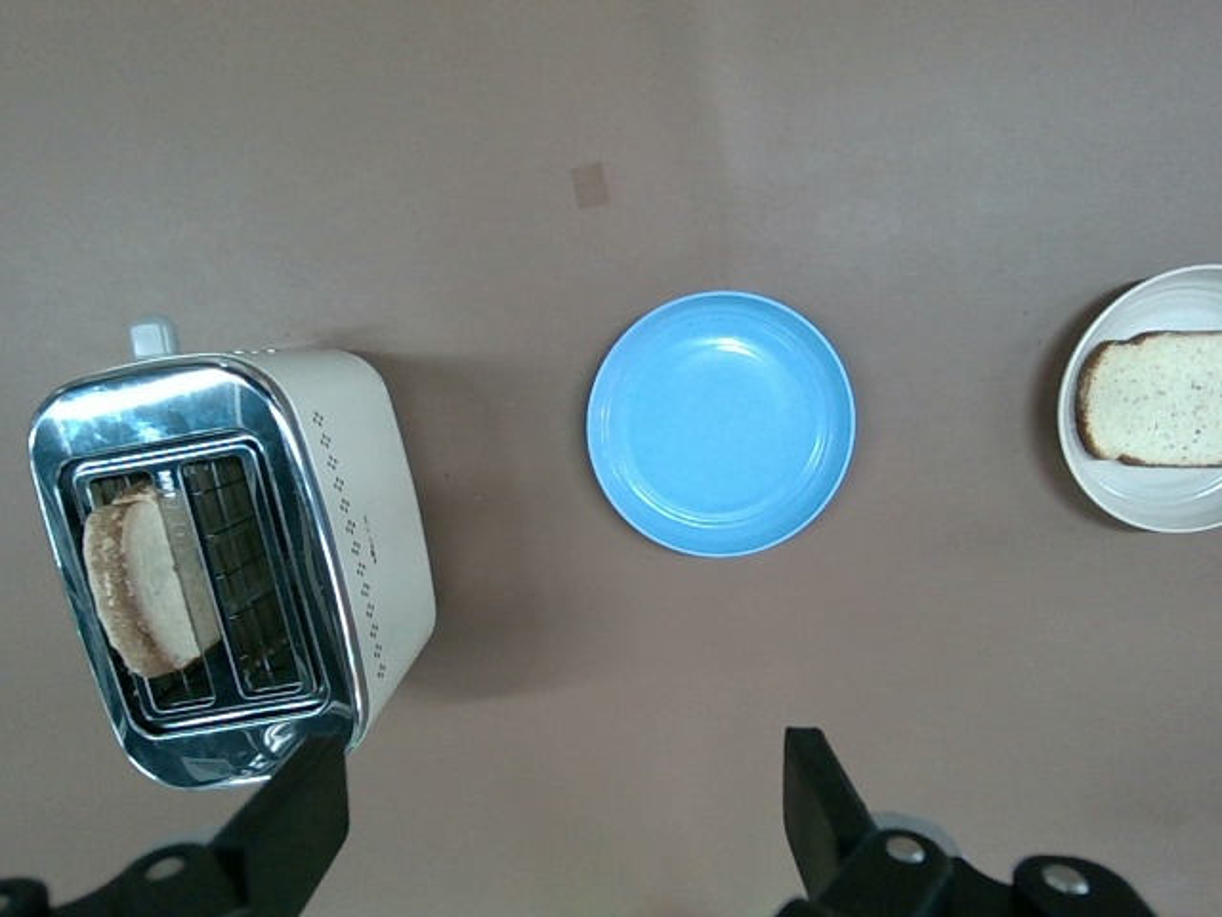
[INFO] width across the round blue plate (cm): 20
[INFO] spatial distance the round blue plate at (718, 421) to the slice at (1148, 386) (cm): 32
